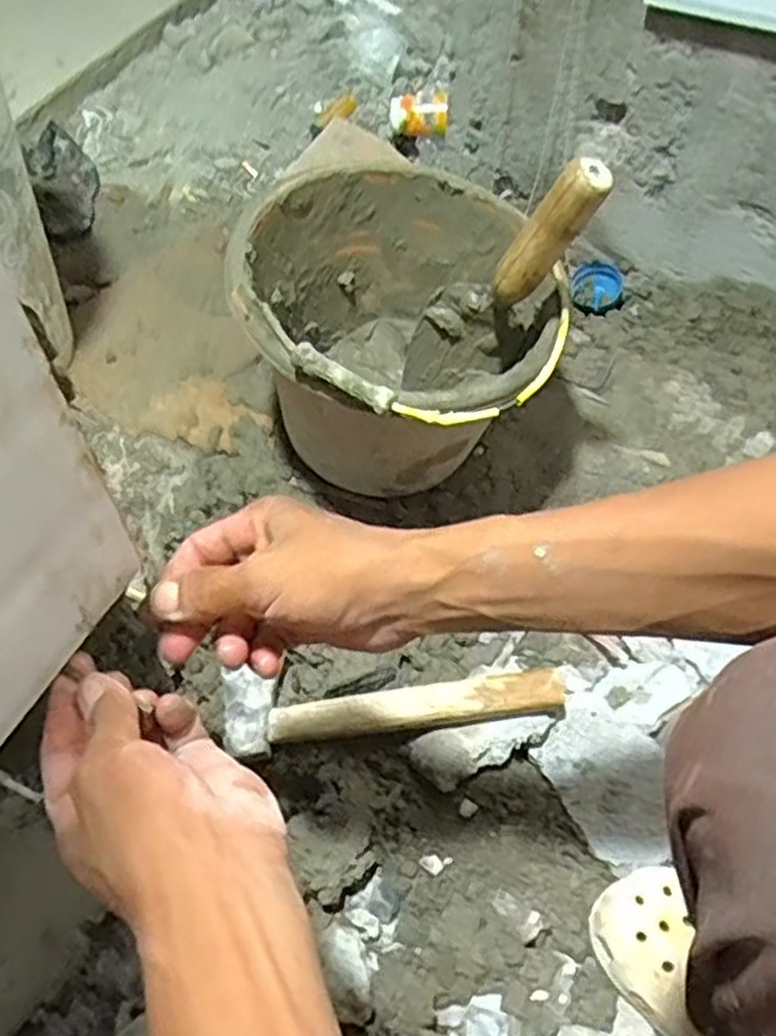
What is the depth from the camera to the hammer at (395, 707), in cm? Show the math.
Edges: (223, 714), (565, 700)
Real span across the view ~ 27.2 cm
Span in the image = sqrt((565 - 223)**2 + (714 - 700)**2) = 342 px
Focal length ~ 790 px
Depth = focal length * real span / span in the image = 790 * 27.2 / 342 = 62.8 cm
